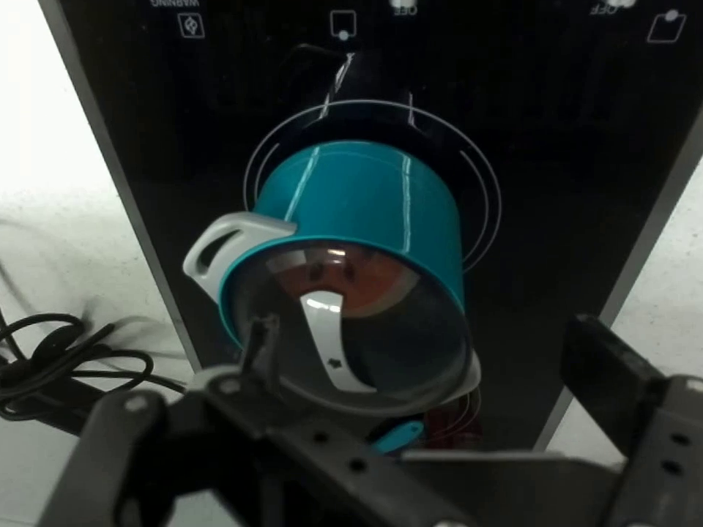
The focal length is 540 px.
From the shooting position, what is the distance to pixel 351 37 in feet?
0.750

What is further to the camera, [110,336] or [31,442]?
[31,442]

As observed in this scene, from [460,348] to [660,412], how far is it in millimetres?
142

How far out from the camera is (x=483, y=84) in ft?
0.782

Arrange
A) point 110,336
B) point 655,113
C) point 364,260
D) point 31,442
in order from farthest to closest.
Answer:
point 31,442 → point 110,336 → point 655,113 → point 364,260

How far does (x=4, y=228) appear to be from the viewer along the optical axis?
13.99 inches

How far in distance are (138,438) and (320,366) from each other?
0.163m

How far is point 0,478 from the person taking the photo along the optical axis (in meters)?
0.570

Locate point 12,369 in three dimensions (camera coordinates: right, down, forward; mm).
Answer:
(-260, 82, 396)

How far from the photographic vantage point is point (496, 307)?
348 millimetres

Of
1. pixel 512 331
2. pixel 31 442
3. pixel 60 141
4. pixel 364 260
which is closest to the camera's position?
pixel 364 260

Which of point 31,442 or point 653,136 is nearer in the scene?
point 653,136

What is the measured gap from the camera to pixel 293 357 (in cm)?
25.7

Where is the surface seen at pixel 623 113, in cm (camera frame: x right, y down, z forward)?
(11.7, -6.5, 24.1)

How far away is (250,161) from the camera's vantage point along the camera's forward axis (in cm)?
28.3

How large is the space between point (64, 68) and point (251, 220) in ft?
0.470

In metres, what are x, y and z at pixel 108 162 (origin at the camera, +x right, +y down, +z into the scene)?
(-0.139, -0.058, 0.298)

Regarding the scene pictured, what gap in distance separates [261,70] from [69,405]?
0.401 m

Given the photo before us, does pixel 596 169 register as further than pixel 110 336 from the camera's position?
No

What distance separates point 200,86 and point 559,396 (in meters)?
0.334

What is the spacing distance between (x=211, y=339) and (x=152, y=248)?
4.02 inches

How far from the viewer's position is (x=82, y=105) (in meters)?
0.272

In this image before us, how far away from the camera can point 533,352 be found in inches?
14.84
